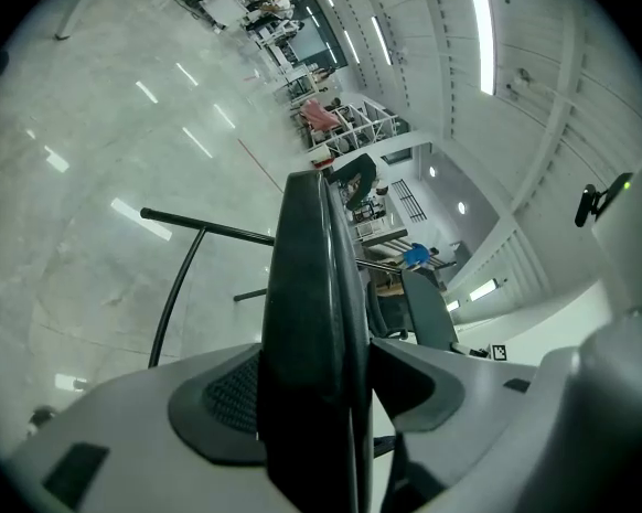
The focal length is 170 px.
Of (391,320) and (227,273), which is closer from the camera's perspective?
(227,273)

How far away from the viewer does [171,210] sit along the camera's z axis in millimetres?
448

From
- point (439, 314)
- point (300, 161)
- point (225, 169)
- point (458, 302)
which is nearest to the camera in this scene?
point (439, 314)

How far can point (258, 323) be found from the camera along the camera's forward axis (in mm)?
703

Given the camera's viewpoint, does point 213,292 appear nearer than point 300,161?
Yes

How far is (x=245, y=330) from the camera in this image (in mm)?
616

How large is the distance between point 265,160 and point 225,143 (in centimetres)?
46.8

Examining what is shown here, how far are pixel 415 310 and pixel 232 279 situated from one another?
687 mm

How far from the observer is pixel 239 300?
642mm

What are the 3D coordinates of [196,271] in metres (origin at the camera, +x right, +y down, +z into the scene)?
(-0.431, 0.052, 0.496)

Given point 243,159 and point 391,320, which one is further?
point 391,320

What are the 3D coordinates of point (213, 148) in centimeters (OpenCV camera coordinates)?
(-56.1, -57.5, 69.5)

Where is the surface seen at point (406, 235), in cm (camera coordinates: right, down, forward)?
(223.0, -55.5, 407.0)

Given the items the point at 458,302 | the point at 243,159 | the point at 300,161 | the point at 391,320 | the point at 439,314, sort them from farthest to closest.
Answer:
the point at 458,302, the point at 300,161, the point at 391,320, the point at 243,159, the point at 439,314

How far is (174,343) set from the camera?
347 millimetres

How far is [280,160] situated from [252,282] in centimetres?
138.0

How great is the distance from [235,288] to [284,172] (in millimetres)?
1316

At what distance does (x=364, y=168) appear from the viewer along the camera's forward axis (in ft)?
8.62

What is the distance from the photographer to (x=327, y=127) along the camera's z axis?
9.896 feet

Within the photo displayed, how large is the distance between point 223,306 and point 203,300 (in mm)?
87

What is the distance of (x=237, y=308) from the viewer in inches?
24.43

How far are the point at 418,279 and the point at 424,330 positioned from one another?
0.19 metres

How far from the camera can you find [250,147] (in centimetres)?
106.3
